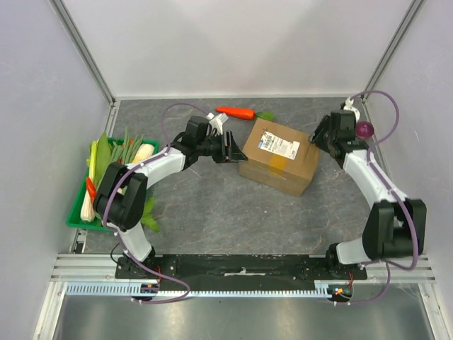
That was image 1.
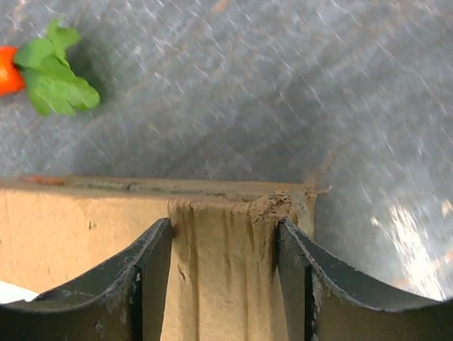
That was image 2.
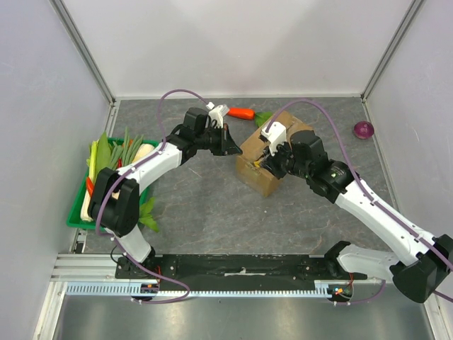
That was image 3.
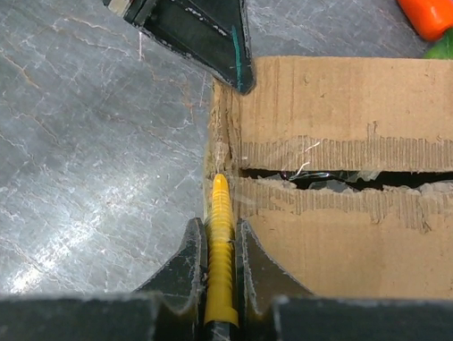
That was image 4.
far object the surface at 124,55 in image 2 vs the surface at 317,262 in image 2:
surface at 124,55 in image 2
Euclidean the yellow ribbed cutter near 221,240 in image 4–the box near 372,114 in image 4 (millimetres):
148
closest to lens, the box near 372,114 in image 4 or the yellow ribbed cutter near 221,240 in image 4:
yellow ribbed cutter
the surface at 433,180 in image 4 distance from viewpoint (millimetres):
220
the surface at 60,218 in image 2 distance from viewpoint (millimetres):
173
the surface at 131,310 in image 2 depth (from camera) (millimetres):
83
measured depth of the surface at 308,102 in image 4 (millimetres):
220
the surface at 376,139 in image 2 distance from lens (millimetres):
259
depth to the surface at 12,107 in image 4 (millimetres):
389
